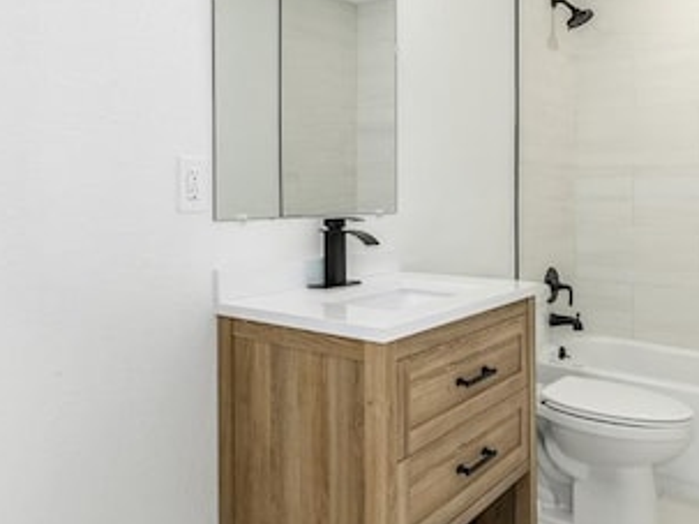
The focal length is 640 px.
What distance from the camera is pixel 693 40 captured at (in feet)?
9.98

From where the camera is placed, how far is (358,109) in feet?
6.46

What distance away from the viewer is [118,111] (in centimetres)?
133

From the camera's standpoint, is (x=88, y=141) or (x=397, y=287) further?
(x=397, y=287)

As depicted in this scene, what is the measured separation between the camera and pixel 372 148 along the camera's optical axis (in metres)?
2.02

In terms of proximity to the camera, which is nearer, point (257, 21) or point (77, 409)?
point (77, 409)

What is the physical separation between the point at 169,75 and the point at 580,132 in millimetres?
2600

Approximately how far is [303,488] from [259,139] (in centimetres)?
86

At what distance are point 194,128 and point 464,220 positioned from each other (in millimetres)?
1282

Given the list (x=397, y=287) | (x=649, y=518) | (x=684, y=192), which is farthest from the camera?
(x=684, y=192)

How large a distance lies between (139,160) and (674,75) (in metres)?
2.78

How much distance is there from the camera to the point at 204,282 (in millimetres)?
1546

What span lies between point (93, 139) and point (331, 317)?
622 mm

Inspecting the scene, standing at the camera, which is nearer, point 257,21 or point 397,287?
point 257,21

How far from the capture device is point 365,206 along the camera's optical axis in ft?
6.55

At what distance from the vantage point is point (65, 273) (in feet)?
4.17

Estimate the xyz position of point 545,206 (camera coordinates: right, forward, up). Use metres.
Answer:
(0.96, 3.15, 0.29)

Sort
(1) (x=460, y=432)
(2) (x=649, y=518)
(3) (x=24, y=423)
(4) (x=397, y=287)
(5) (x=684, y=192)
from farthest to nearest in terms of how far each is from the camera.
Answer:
(5) (x=684, y=192)
(2) (x=649, y=518)
(4) (x=397, y=287)
(1) (x=460, y=432)
(3) (x=24, y=423)

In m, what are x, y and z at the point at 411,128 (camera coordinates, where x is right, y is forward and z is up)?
(0.21, 2.18, 0.47)

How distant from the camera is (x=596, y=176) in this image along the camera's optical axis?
3379 mm

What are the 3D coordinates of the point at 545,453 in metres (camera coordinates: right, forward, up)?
(0.75, 2.54, -0.72)

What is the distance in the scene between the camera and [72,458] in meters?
1.32

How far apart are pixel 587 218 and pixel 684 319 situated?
0.68 meters
